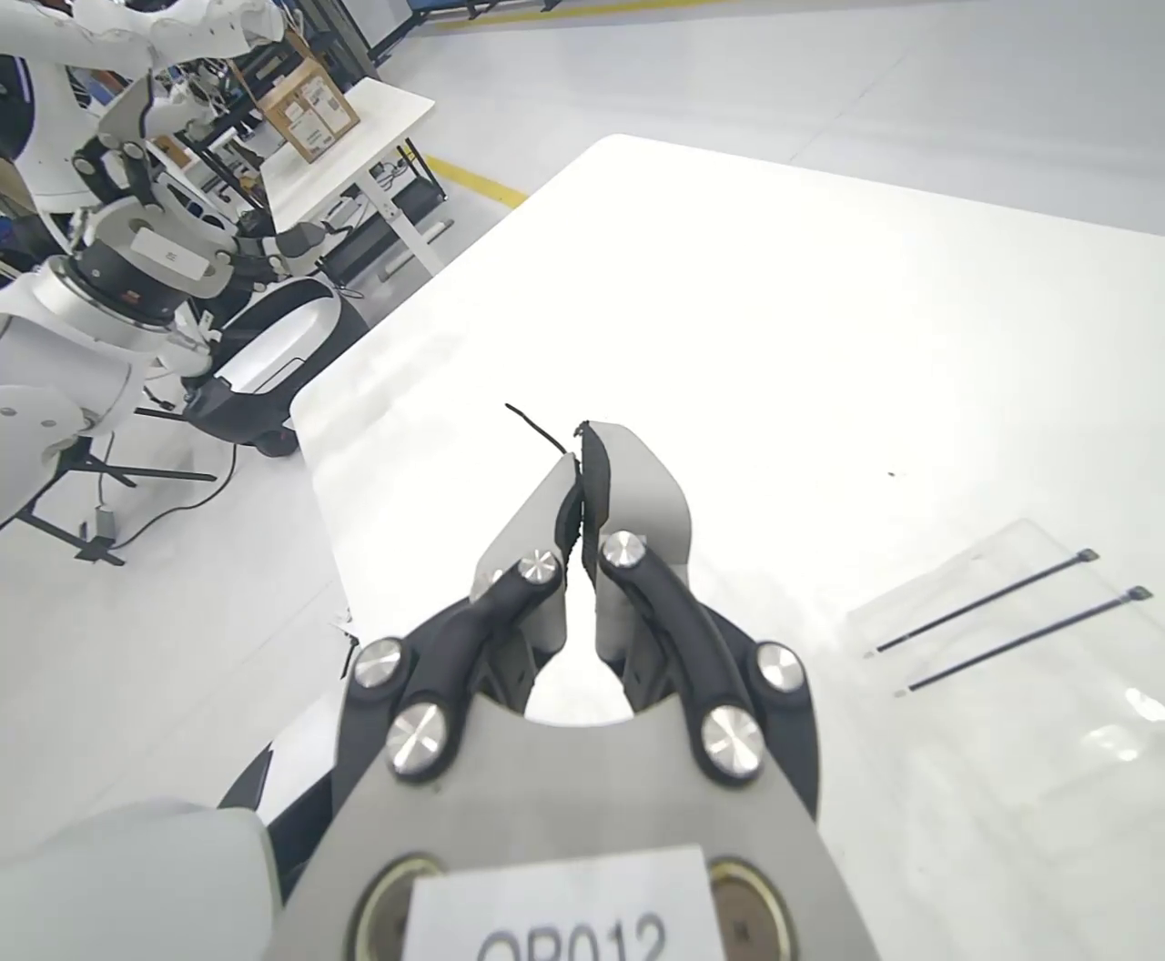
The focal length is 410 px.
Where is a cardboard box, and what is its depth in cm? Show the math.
Pixel: (304, 104)
Edge pixels: (269, 121), (327, 74)
Size in pixels = √((327 - 269)² + (121 - 74)²) = 75 px
Physical size ≈ 22.7 cm
Depth = focal length × physical size / size in pixels = 410 × 22.7 / 75 = 124.1 cm
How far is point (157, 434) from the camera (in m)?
2.206
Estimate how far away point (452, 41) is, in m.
3.323
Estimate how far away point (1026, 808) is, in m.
0.171
